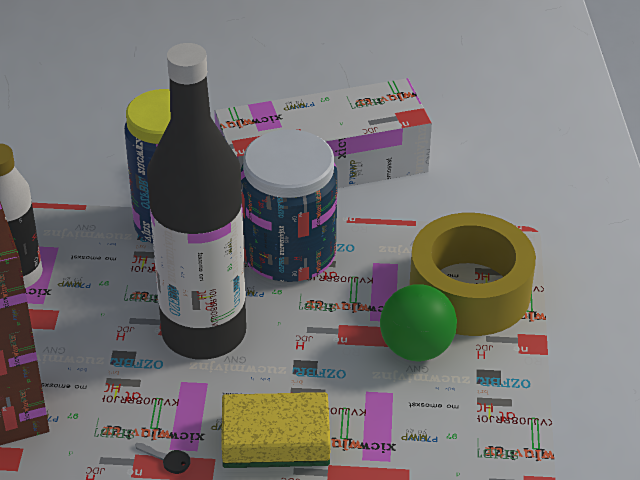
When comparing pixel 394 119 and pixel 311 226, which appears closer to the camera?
pixel 311 226

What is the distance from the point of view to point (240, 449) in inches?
49.35

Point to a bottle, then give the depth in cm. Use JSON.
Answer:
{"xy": [196, 219], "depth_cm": 124.5}

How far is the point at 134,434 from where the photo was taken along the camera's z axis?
4.251 feet

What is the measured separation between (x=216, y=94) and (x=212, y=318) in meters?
0.380

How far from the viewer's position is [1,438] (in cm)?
128.0

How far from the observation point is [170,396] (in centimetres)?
132.7

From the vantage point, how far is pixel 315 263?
4.644 feet

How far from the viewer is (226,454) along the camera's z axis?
1.257 meters

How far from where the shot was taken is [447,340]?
1.328 m

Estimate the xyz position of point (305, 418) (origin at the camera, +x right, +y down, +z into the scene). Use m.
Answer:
(-0.012, 0.146, 1.272)

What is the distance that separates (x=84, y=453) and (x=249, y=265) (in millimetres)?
252

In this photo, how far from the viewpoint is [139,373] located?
1.346 meters

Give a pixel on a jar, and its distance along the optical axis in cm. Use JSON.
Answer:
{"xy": [289, 205], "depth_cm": 135.8}

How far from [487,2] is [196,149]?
64.7cm

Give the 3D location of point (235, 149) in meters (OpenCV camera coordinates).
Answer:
(-0.080, -0.086, 1.469)

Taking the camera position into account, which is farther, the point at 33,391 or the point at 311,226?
the point at 311,226

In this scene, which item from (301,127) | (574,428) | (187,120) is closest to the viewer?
(187,120)

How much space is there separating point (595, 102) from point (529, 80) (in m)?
0.076
